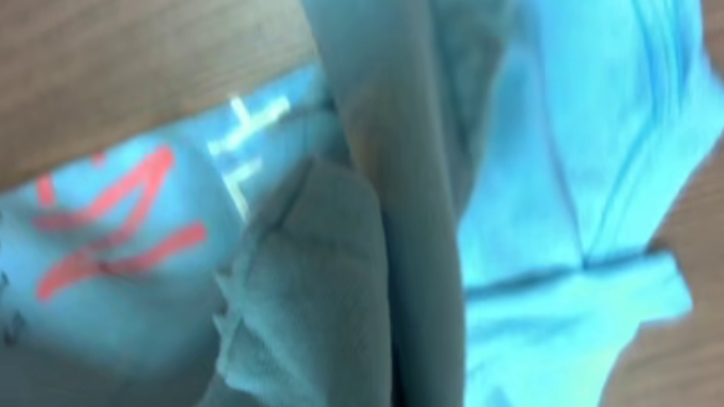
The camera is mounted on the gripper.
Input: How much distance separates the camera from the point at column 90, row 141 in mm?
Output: 230
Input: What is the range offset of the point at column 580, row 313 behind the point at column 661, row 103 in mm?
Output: 37
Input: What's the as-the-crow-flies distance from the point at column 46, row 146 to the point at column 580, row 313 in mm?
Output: 227
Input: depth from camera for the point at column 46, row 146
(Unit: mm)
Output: 231
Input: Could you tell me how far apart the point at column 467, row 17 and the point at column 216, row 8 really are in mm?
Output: 85
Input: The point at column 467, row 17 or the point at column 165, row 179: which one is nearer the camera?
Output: point at column 467, row 17
